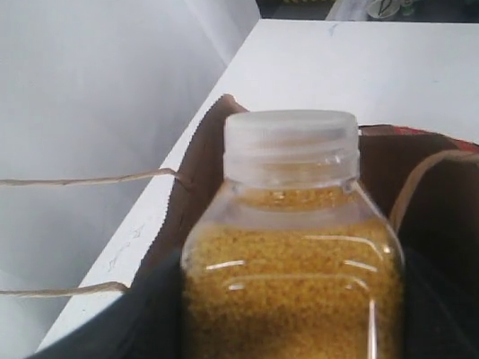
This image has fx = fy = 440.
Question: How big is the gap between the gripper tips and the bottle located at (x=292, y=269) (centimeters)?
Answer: 3.3 cm.

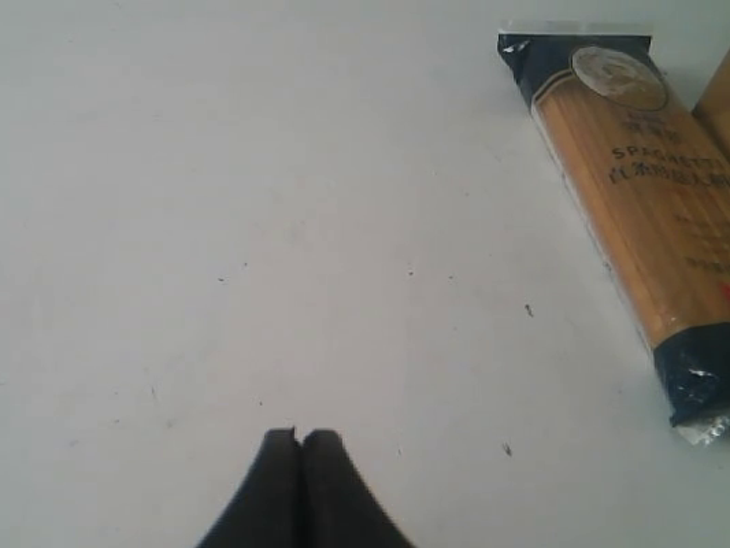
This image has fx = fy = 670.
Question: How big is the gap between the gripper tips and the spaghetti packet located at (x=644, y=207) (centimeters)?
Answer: 25.8 cm.

